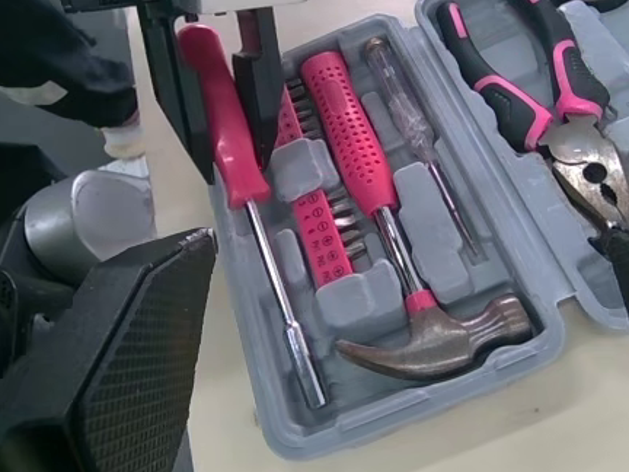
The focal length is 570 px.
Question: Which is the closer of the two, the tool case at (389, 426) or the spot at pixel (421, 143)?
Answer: The tool case at (389, 426), it seems.

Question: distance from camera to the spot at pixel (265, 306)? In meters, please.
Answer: Depth: 0.245 m.

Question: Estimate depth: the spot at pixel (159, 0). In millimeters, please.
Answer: About 195 mm.

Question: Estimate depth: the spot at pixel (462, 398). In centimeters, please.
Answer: 20.0 cm or so.

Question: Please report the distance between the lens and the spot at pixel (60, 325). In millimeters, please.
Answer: 69 mm, roughly.

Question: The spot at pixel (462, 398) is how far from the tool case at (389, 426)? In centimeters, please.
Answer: It comes to 2.7 cm.

